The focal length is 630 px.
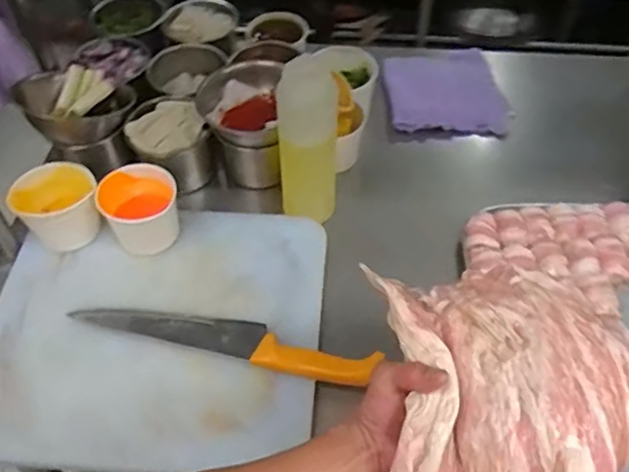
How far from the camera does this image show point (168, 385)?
664 mm

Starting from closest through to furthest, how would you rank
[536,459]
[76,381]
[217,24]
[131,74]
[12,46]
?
[536,459], [76,381], [12,46], [131,74], [217,24]

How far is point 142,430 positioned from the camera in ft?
2.13

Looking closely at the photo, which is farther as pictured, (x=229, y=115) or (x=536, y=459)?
(x=229, y=115)

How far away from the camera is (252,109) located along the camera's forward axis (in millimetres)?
872

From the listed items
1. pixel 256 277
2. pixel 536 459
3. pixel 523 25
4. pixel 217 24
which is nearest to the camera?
pixel 536 459

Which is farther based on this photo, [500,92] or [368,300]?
[500,92]

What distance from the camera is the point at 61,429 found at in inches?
25.21

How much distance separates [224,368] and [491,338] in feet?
0.99

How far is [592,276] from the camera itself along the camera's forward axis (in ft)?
2.45

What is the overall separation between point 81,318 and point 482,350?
46.4cm

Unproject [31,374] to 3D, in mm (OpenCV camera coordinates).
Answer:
(-297, 145, 655)

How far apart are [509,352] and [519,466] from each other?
0.270ft

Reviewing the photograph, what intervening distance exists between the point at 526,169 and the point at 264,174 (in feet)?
1.74

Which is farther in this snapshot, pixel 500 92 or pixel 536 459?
pixel 500 92

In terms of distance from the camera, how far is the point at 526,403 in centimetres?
45.9

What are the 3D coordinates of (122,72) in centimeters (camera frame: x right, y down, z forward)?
(-28.4, -24.2, 92.3)

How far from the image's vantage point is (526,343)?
481mm

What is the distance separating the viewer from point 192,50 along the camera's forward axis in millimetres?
959

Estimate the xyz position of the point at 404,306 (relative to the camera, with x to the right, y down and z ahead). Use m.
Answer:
(0.074, 0.057, 0.509)

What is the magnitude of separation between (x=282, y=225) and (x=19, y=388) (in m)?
0.35

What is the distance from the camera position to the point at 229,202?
2.985 ft

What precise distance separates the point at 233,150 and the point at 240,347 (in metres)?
0.29
